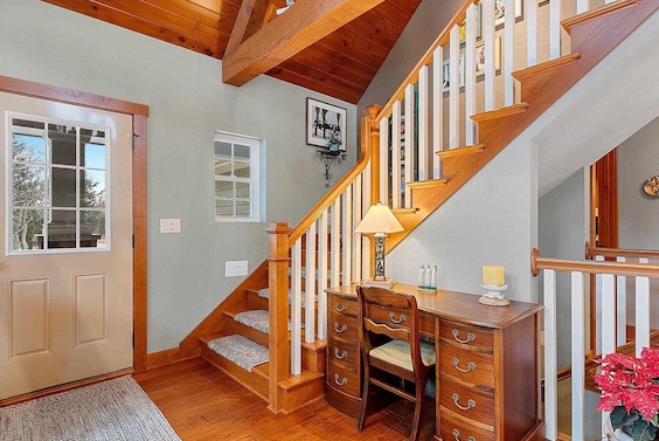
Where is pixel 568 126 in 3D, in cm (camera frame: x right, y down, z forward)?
(139, -54, 206)

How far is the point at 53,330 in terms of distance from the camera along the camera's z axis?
2.47 metres

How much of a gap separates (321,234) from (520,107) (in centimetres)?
139

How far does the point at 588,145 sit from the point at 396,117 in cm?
140

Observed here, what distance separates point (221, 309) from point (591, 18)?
10.9 ft

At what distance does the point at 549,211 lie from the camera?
128 inches

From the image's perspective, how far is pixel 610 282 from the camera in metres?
1.82

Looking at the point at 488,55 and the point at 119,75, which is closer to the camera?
the point at 488,55

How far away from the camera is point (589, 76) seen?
1.79 m

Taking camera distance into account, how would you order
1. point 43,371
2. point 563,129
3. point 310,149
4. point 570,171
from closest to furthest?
point 563,129 → point 43,371 → point 570,171 → point 310,149

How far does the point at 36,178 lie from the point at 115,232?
608mm

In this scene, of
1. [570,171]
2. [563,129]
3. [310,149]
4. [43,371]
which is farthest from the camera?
[310,149]

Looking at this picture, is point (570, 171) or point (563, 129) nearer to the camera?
point (563, 129)

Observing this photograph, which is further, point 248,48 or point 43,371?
point 248,48

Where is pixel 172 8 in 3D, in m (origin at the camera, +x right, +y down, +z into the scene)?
(-1.27, -1.70, 2.87)

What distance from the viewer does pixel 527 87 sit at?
195 cm

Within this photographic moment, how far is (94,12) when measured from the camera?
8.70 feet

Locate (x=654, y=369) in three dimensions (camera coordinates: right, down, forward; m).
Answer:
(1.06, 0.48, 1.13)

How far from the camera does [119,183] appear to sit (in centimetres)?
276

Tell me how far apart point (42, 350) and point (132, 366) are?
24.4 inches

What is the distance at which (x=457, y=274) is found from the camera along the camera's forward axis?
2246mm

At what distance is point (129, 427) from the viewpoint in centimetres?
203

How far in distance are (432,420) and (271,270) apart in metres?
1.39
